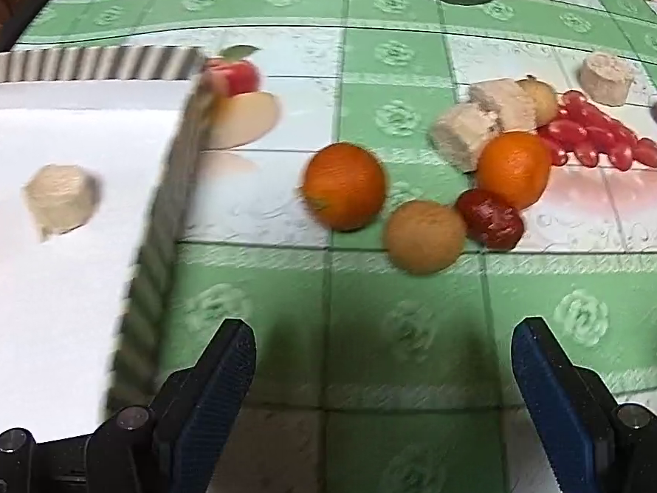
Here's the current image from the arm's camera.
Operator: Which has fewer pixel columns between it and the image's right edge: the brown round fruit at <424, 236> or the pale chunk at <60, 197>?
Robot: the brown round fruit
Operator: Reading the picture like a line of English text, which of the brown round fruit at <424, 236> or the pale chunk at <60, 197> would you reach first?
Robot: the pale chunk
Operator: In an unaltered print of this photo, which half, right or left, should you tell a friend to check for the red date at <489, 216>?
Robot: right
